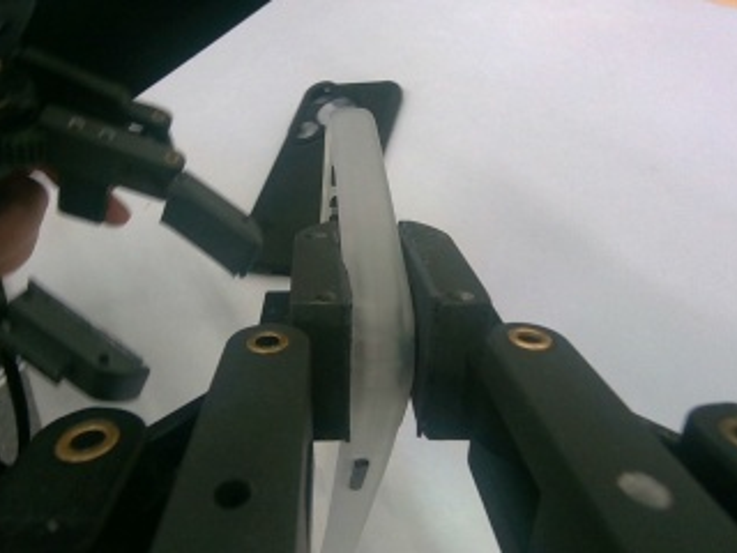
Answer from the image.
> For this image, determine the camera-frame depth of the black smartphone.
33 cm
